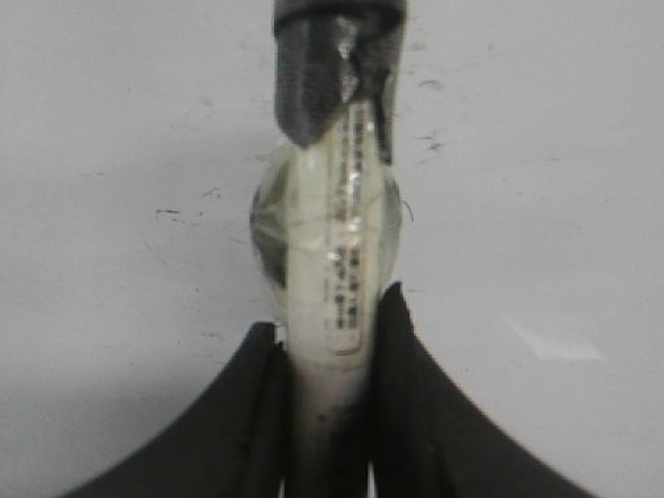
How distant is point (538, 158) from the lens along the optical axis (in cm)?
18.9

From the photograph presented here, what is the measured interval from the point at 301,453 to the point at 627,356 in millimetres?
142

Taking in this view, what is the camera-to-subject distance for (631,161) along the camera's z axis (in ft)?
0.614

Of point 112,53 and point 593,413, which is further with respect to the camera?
point 593,413

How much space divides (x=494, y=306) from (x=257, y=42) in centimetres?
11.0

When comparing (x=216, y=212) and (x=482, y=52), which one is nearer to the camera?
(x=482, y=52)

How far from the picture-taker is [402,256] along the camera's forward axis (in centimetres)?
20.5

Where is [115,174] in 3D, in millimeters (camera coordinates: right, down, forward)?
(-68, -23, 202)

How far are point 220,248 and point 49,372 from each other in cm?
8.1

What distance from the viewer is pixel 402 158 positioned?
0.632ft

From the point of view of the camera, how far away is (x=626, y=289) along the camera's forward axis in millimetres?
203

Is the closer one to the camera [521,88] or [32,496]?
[521,88]

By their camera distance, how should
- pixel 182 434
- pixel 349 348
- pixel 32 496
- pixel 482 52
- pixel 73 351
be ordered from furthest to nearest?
1. pixel 32 496
2. pixel 73 351
3. pixel 482 52
4. pixel 349 348
5. pixel 182 434

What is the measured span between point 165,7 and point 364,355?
12.4 cm

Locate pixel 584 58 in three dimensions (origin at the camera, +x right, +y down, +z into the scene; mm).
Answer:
(70, -53, 177)

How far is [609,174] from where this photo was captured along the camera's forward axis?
0.189 meters

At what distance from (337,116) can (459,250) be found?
114 millimetres

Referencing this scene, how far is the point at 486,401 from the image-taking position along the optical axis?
224 mm

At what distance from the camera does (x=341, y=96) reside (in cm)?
9.7

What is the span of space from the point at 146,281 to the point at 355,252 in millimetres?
133

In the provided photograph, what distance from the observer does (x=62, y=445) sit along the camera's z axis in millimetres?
246

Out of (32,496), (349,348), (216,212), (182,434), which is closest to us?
(182,434)

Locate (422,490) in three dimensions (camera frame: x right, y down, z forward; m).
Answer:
(0.010, 0.028, 0.076)
